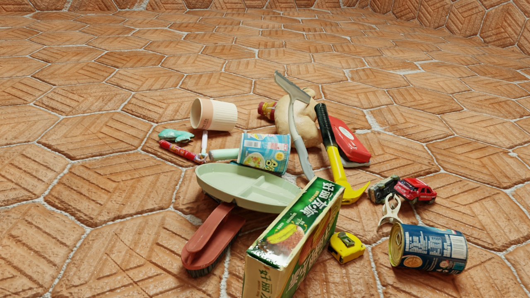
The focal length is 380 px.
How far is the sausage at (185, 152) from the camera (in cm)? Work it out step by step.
Opposite edges: (158, 141), (205, 162)
Actual span ≈ 12.4 cm
Span in the image = √((205 − 158)² + (162 − 141)²) = 51 px
Depth = focal length × actual span / span in the image = 380 × 12.4 / 51 = 92.4 cm
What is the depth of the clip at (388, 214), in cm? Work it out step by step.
Opposite edges: (397, 195), (377, 230)
Actual span ≈ 8.1 cm
Span in the image = √((397 − 377)² + (230 − 195)²) = 40 px
Depth = focal length × actual span / span in the image = 380 × 8.1 / 40 = 77.0 cm
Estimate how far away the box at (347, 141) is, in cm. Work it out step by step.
Opposite edges: (336, 117), (351, 167)
Actual span ≈ 13.9 cm
Span in the image = √((351 − 336)² + (167 − 117)²) = 52 px
Depth = focal length × actual span / span in the image = 380 × 13.9 / 52 = 101.6 cm
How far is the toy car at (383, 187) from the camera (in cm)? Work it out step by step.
Opposite edges: (368, 196), (400, 178)
Actual span ≈ 8.0 cm
Span in the image = √((400 − 368)² + (196 − 178)²) = 37 px
Depth = focal length × actual span / span in the image = 380 × 8.0 / 37 = 82.2 cm
